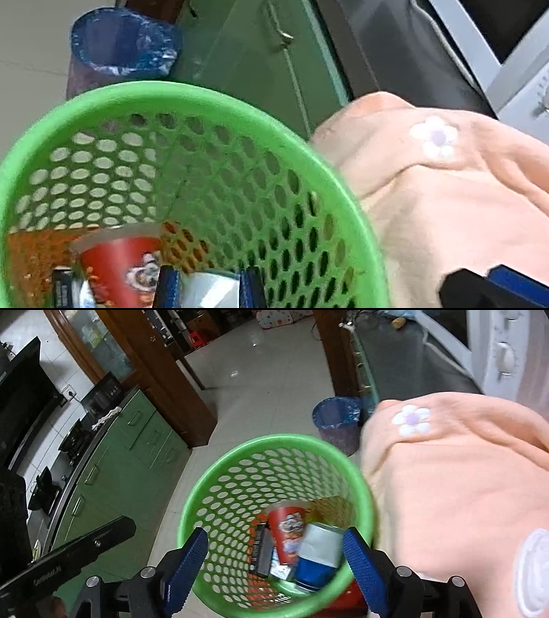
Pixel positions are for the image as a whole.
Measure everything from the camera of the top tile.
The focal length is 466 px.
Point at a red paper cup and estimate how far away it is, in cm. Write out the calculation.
Position in the image: (123, 272)
Edges: (87, 281), (160, 259)
Size in pixels = sqrt((160 - 87)^2 + (281 - 259)^2) = 76 px
Actual size: about 6.6 cm
Distance from the camera = focal length * actual size / size in pixels = 466 * 6.6 / 76 = 40.5 cm
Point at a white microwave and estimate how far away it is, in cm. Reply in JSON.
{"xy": [546, 2], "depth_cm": 38.2}
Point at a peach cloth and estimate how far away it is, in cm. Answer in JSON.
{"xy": [469, 204], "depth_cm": 33.7}
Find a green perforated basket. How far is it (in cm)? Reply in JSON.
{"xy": [131, 99], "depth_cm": 31.9}
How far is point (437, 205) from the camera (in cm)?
32.3
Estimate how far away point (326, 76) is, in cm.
47.3
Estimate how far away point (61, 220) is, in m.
0.364
